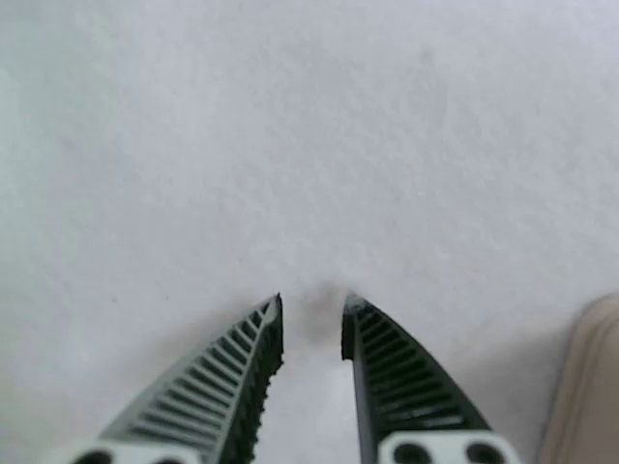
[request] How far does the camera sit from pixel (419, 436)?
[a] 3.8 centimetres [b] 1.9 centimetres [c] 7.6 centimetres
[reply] c
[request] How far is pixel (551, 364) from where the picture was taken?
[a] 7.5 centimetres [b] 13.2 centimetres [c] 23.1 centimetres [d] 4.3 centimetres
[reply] b
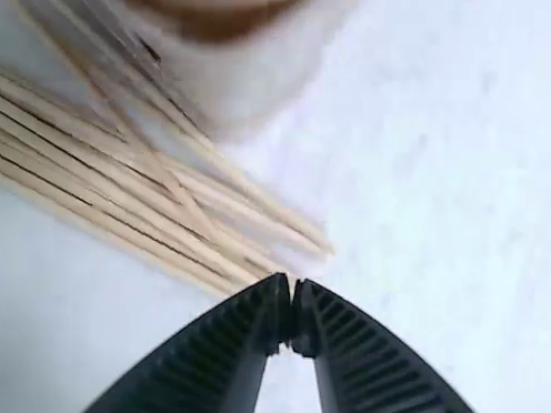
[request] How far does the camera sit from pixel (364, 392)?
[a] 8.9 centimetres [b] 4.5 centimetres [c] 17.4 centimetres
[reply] a
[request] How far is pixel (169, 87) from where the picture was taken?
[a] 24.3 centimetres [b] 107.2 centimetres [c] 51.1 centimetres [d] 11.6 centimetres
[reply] a
